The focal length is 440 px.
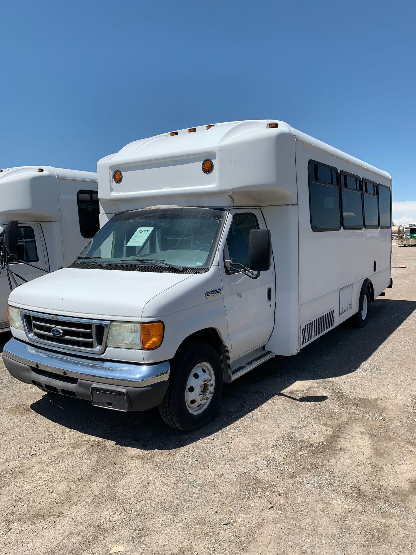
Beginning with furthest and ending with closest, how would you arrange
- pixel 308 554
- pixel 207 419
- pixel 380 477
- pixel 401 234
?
pixel 401 234 > pixel 207 419 > pixel 380 477 > pixel 308 554

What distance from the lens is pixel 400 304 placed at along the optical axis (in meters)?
11.5

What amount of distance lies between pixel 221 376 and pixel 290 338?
54.9 inches

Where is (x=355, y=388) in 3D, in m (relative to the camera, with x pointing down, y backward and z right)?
(1.38, -5.46, 1.83)

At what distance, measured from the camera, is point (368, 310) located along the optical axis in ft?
29.9

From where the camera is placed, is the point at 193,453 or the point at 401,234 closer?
the point at 193,453

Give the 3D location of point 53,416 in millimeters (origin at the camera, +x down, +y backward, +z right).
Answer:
(1495, -4738, -1666)

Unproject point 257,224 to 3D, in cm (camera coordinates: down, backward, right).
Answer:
(-64, -538, 60)

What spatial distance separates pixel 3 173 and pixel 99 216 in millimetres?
1832

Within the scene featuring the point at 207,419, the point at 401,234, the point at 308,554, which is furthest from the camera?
the point at 401,234

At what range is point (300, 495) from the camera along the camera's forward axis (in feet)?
10.9

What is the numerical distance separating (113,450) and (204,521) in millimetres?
1272

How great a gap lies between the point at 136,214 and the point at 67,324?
6.20 feet

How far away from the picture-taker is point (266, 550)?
9.18ft

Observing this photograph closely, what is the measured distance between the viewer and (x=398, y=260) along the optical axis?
26.8m

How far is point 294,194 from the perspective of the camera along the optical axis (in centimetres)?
544

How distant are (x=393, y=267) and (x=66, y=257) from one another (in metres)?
18.2

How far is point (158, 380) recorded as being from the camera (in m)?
3.69

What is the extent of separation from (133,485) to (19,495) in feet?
2.86

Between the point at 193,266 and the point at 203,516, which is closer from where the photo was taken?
the point at 203,516

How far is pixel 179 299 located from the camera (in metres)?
3.92

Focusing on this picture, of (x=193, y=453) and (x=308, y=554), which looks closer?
(x=308, y=554)

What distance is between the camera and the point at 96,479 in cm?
358
